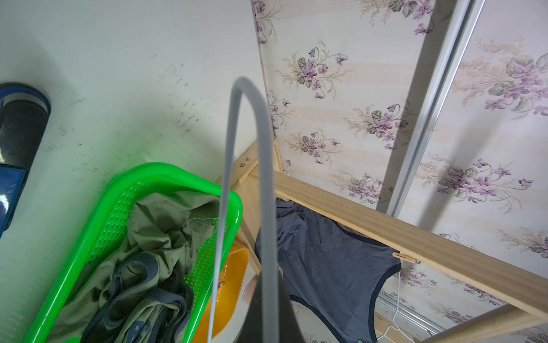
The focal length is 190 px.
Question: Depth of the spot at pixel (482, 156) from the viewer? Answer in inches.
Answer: Roughly 14.6 inches

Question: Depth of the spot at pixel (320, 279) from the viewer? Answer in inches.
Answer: Roughly 26.9 inches

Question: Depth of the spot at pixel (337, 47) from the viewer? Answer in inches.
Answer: Roughly 15.6 inches

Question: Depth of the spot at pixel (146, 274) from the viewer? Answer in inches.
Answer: Roughly 12.5 inches

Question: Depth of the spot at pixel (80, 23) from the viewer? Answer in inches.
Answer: Roughly 9.1 inches

